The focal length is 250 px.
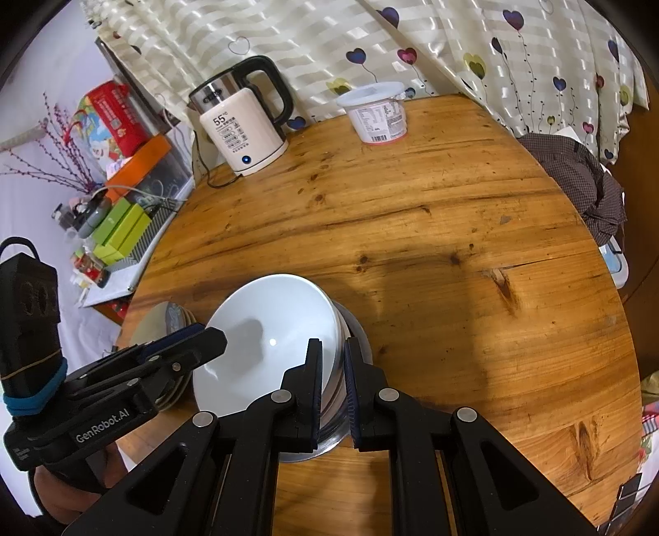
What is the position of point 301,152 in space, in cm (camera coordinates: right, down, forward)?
(-5.7, -26.0, 46.9)

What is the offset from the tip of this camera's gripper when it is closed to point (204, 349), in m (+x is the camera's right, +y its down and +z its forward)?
(-0.076, 0.006, 0.007)

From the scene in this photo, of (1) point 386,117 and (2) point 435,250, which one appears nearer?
(2) point 435,250

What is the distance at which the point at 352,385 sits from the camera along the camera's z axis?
0.278 ft

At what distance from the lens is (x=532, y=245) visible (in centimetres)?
18.1

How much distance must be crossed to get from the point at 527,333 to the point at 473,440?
147 millimetres

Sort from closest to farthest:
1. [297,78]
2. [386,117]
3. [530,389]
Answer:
[530,389]
[386,117]
[297,78]

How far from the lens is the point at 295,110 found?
51.7 centimetres

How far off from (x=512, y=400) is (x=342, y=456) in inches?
5.10

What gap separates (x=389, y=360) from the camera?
18.5 cm

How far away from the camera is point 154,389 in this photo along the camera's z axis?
92mm

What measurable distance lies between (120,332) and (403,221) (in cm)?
55.7

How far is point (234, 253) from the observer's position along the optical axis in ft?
1.142

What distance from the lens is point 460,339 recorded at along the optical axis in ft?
0.560

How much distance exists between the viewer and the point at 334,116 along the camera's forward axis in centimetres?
53.8

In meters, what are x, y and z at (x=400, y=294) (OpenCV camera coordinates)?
(0.062, 0.012, 0.213)

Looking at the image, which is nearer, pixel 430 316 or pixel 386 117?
pixel 430 316

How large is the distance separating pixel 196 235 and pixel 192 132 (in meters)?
0.345

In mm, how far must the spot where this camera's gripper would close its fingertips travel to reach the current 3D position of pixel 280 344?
59

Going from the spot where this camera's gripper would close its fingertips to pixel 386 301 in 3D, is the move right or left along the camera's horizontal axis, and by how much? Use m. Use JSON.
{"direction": "right", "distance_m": 0.048}

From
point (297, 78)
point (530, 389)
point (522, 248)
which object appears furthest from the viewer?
point (297, 78)

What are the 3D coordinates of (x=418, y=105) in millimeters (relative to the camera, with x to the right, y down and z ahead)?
(196, -381, 433)

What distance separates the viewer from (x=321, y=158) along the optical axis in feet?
1.363

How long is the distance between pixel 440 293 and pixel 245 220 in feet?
1.043

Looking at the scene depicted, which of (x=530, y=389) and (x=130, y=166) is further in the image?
(x=130, y=166)

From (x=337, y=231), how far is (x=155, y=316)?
27.9 cm

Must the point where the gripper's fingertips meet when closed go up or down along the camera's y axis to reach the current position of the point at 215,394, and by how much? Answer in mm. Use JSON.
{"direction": "down", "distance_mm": 41}
